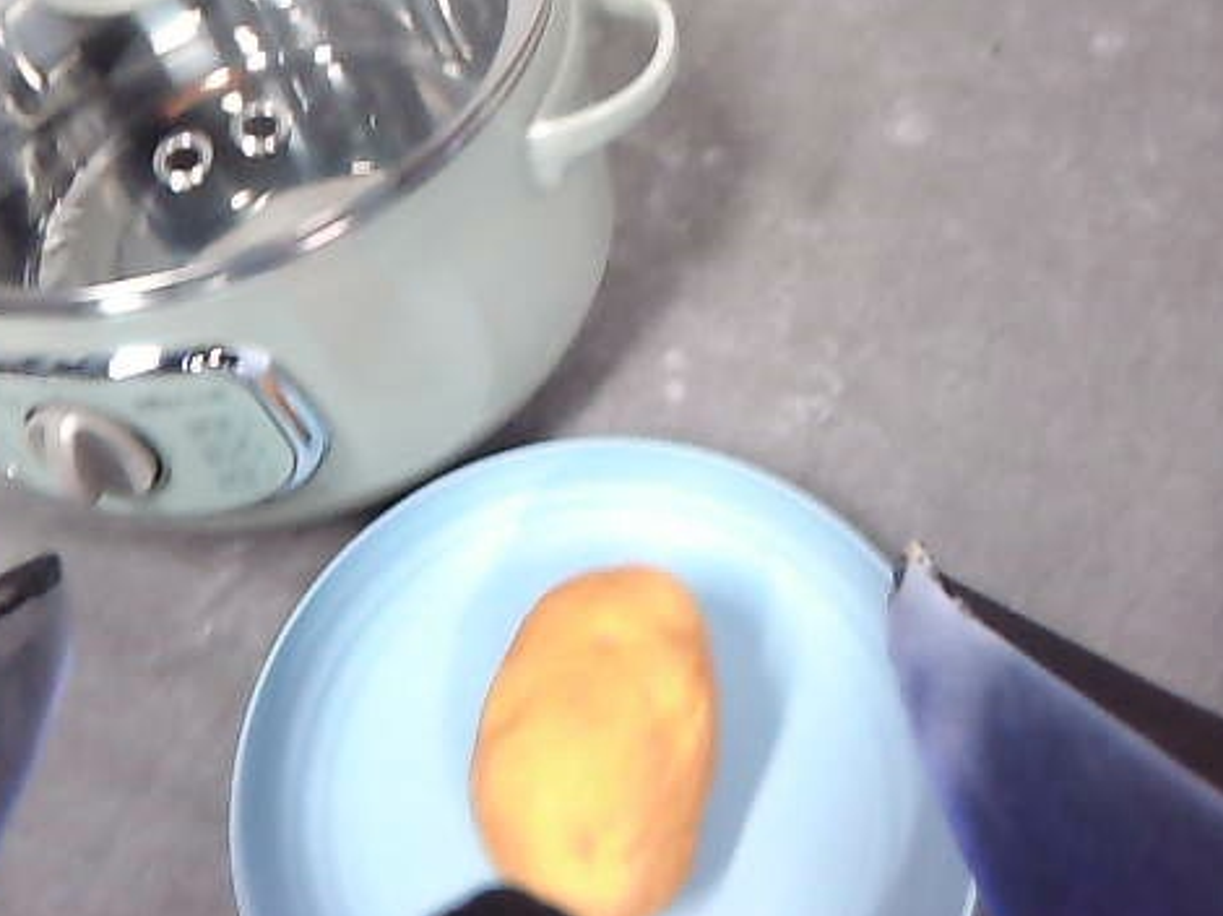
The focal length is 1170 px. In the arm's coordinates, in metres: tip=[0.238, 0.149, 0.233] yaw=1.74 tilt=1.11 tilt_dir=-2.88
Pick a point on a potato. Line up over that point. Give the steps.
Potato: pixel (599, 716)
Where the gripper would land: below the image
Error right in the image ≈ 0.003 m
Error up in the image ≈ 0.056 m
Image right, in the arm's axes = (cos(yaw), sin(yaw)) = (cos(1.74), sin(1.74)) = (-0.168, 0.986)
Image up, in the arm's axes = (-sin(yaw), cos(yaw)) = (-0.986, -0.168)
Move = error right · image right + error up · image up = 0.003 · (-0.168, 0.986) + 0.056 · (-0.986, -0.168) = (-0.056, -0.006) m
Goal = tip + move = (0.238, 0.149) + (-0.056, -0.006) = (0.182, 0.143) m
Length of the move = √((-0.056)² + (-0.006)²) = 0.056 m
Lined up to begin with (within 0.02 m)? 0.056 ≥ 0.02, so no
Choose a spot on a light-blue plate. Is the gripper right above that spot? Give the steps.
Light-blue plate: pixel (334, 761)
Where the gripper would land: below the image
Error right in the image ≈ -0.082 m
Error up in the image ≈ 0.075 m
Image right, in the arm's axes = (cos(yaw), sin(yaw)) = (cos(1.74), sin(1.74)) = (-0.168, 0.986)
Image up, in the arm's axes = (-sin(yaw), cos(yaw)) = (-0.986, -0.168)
Move = error right · image right + error up · image up = -0.082 · (-0.168, 0.986) + 0.075 · (-0.986, -0.168) = (-0.060, -0.093) m
Goal = tip + move = (0.238, 0.149) + (-0.060, -0.093) = (0.178, 0.056) m
Length of the move = √((-0.060)² + (-0.093)²) = 0.111 m
Lined up (within 0.02 m)? 0.111 ≥ 0.02, so no
